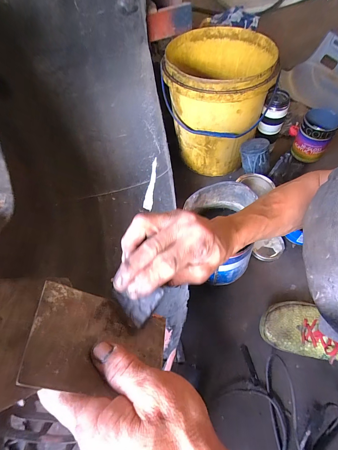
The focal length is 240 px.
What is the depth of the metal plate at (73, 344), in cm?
20.3
